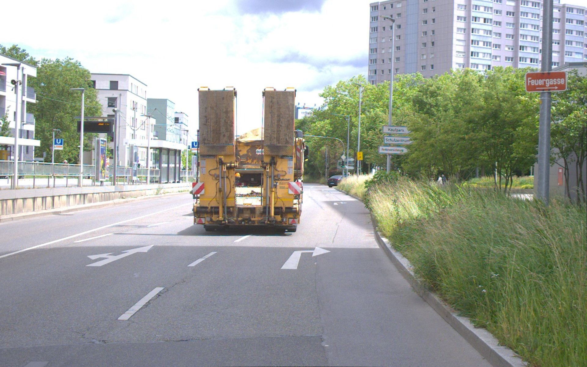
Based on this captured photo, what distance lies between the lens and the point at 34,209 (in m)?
33.8

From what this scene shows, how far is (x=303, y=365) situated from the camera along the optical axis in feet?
27.6

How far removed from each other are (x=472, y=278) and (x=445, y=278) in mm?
1643

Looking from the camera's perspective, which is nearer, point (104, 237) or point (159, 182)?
point (104, 237)

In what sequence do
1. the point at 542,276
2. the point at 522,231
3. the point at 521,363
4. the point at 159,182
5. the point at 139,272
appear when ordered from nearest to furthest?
the point at 521,363 < the point at 542,276 < the point at 522,231 < the point at 139,272 < the point at 159,182

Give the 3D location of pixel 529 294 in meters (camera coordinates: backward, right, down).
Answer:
(-9.18, 2.09, 1.00)

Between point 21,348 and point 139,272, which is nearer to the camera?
point 21,348

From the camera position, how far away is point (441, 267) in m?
12.2

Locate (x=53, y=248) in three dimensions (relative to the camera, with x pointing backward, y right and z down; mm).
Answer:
(-20019, -4555, 1305)

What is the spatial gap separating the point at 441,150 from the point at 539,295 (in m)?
32.6

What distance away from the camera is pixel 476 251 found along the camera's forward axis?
10.6 m

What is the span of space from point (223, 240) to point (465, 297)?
1302 cm

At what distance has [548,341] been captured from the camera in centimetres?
770

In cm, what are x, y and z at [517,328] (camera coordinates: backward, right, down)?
(-865, 187, 122)

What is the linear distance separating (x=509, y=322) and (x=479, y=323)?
1052 millimetres

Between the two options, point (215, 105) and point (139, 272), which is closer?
point (139, 272)

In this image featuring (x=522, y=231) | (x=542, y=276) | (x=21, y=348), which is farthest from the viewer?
(x=522, y=231)

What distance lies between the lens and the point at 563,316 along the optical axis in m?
8.18

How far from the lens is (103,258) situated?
18.0m

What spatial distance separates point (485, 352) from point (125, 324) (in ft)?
11.9

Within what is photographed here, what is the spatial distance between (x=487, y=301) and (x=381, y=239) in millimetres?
14351

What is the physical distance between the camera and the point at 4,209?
101ft

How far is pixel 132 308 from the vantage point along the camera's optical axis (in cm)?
1155
